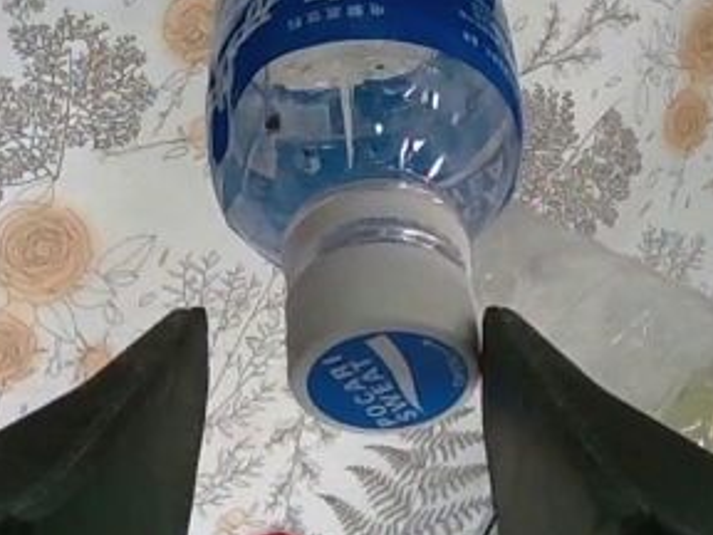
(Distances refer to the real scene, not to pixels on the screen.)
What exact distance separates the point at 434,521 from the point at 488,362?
405 millimetres

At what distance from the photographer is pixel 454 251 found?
0.519ft

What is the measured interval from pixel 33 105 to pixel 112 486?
0.301 meters

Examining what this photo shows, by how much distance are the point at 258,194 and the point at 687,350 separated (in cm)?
17.0

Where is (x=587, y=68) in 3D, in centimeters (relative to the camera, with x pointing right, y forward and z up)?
(10.7, 44.6, 9.3)

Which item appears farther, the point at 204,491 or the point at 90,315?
the point at 204,491

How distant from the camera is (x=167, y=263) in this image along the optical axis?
1.302 feet

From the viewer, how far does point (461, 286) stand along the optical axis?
0.504 ft

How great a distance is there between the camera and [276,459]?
17.66 inches

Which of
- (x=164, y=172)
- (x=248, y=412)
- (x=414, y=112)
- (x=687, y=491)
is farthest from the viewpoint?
(x=248, y=412)

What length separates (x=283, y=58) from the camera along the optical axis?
0.172 meters

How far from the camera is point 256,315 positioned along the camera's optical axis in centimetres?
42.1

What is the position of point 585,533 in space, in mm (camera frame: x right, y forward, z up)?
(15, 66, -17)

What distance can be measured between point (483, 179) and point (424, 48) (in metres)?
0.026

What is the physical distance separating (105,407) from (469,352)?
44 mm

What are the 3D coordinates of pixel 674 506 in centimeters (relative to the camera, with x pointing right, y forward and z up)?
(2.3, 7.1, -1.7)

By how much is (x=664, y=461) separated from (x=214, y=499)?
1.244 ft

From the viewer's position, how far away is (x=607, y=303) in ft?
1.035

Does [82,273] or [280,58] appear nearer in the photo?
[280,58]

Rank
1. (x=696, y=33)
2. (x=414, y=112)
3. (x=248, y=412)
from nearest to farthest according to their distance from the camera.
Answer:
1. (x=414, y=112)
2. (x=248, y=412)
3. (x=696, y=33)

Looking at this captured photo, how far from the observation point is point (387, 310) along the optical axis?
0.144 m

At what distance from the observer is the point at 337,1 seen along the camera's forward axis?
173mm
